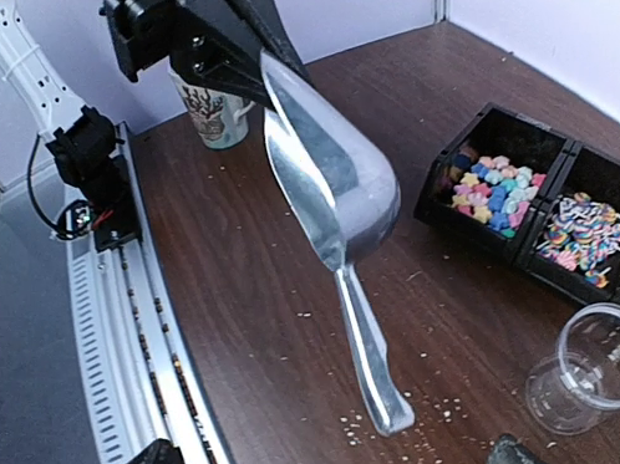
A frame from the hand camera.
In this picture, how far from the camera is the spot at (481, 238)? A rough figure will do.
16 inches
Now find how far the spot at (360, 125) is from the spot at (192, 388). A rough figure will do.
17 inches
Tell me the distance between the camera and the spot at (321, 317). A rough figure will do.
16 inches
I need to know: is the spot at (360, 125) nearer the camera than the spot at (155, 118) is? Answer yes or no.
yes
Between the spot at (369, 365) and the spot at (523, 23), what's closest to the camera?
the spot at (369, 365)
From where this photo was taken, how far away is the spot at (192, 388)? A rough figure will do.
15 inches
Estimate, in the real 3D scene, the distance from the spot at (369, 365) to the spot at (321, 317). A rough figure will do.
11 inches
